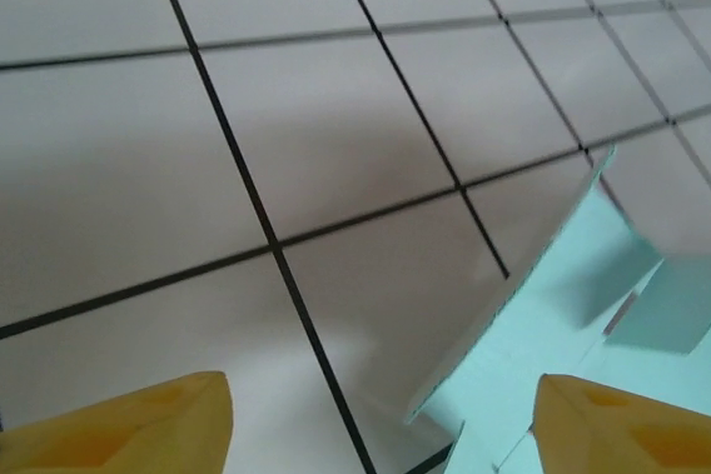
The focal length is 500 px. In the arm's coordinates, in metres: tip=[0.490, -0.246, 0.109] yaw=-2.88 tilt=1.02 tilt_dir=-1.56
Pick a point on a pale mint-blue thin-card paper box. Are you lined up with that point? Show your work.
Pale mint-blue thin-card paper box: pixel (671, 328)
Going straight down, the gripper lands at: (276, 439)
Error right in the image ≈ 0.113 m
Error up in the image ≈ 0.032 m
Image right, in the arm's axes = (cos(yaw), sin(yaw)) = (cos(-2.88), sin(-2.88)) = (-0.966, -0.259)
Image up, in the arm's axes = (-sin(yaw), cos(yaw)) = (0.259, -0.966)
Move = error right × image right + error up × image up = 0.113 × (-0.966, -0.259) + 0.032 × (0.259, -0.966) = (-0.101, -0.060) m
Goal = tip + move = (0.490, -0.246) + (-0.101, -0.060) = (0.389, -0.306) m
Distance to move = √((-0.101)² + (-0.060)²) = 0.117 m
Lined up (within 0.02 m)? 0.117 ≥ 0.02, so no
